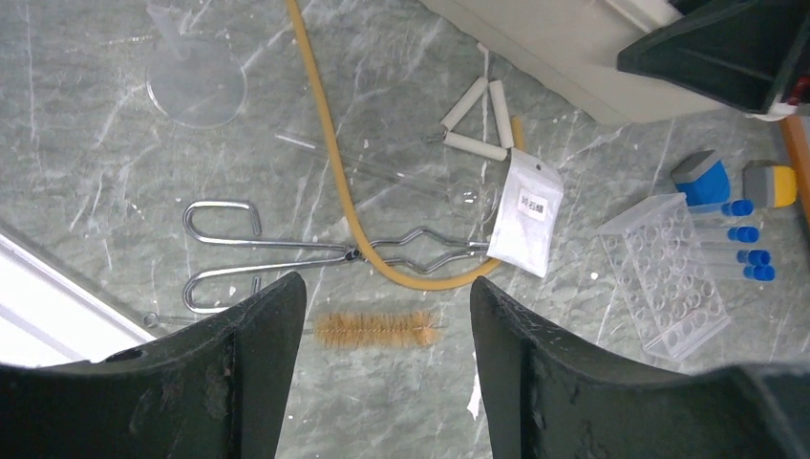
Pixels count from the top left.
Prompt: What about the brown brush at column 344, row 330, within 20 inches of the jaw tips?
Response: yes

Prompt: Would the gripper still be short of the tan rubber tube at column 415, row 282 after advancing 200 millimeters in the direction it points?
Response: no

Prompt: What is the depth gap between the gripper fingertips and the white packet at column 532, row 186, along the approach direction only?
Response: 16.4 centimeters

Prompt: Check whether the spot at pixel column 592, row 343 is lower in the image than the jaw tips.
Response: yes

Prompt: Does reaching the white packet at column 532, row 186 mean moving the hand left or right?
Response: right

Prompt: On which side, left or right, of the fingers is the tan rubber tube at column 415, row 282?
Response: right

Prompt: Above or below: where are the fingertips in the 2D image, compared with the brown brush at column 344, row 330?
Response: above

